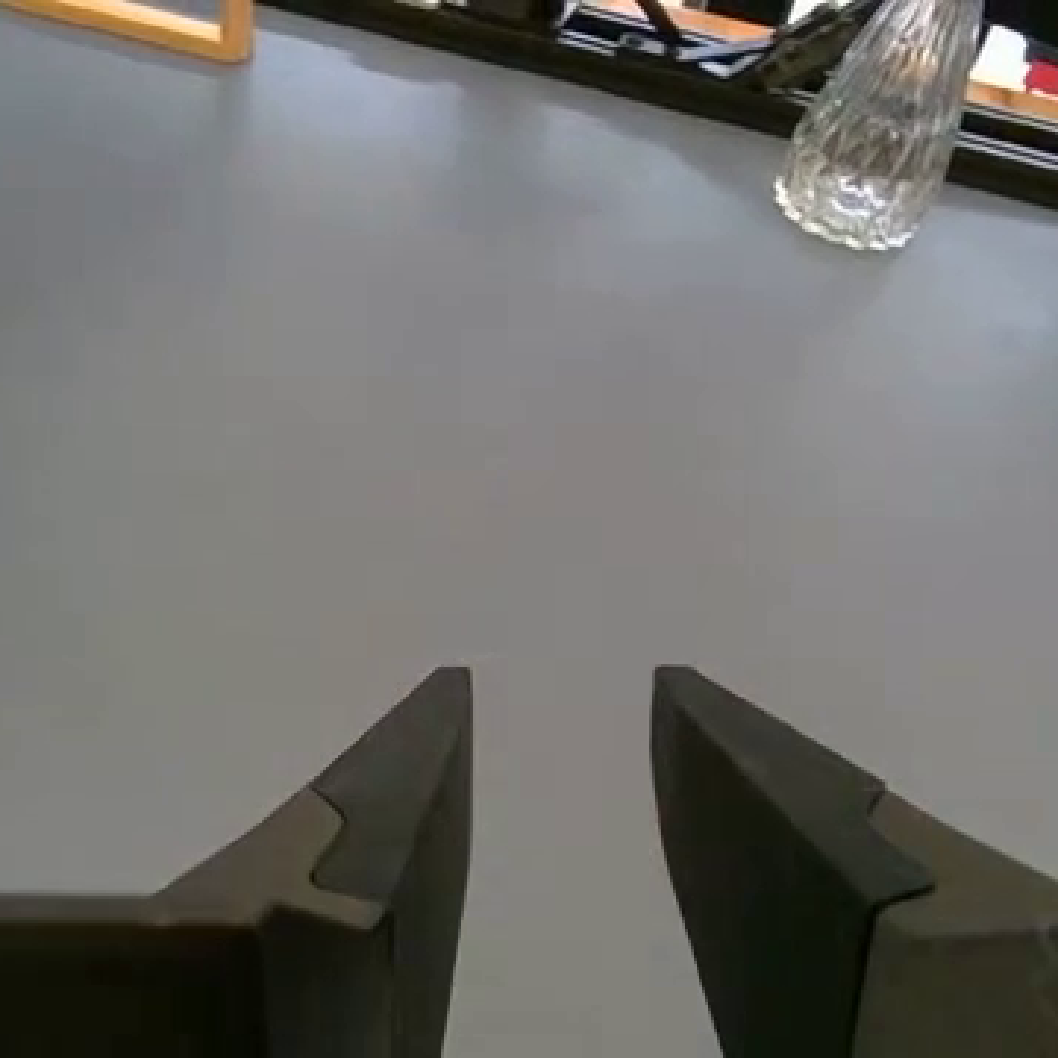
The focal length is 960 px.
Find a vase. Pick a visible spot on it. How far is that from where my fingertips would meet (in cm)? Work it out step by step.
Where the fingertips would meet: at (558, 705), depth ~ 11.0 cm
Vase: at (877, 136), depth ~ 39.7 cm
Ahead = object depth - fingertip depth = 39.7 - 11.0 = 28.7 cm
Right of the fingertips ~ 16.1 cm
Down from the fingertips ~ -18.8 cm
Distance = sqrt(ahead**2 + right**2 + down**2) = sqrt(28.7**2 + 16.1**2 + (-18.8)**2) = 37.9 cm
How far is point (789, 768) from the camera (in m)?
0.079
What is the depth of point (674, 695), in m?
0.099
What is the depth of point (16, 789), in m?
0.201
